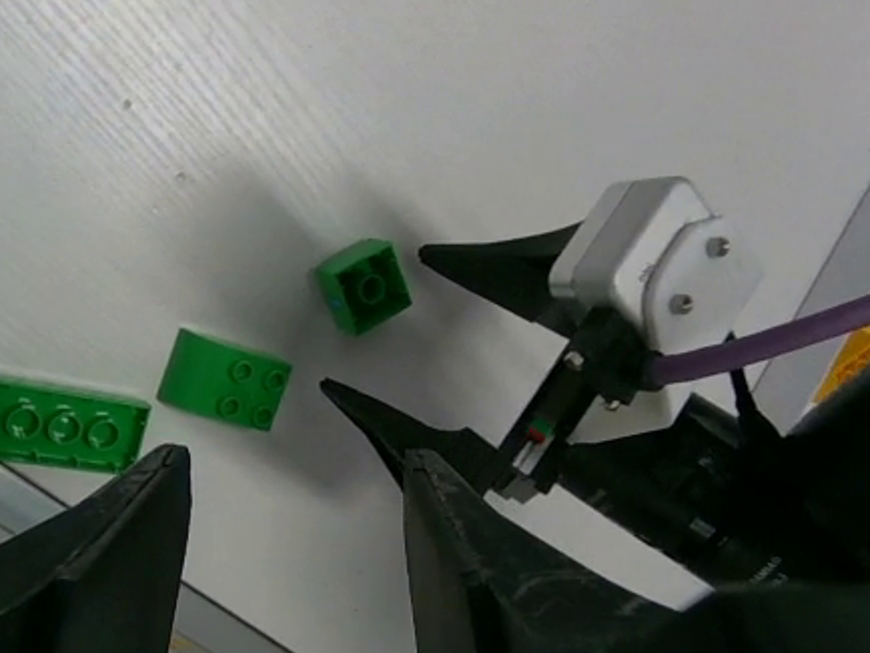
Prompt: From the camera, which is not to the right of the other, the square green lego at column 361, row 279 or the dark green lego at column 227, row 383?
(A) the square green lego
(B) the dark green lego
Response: (B)

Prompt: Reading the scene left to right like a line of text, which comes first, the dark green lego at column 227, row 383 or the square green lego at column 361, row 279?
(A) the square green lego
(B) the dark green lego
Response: (B)

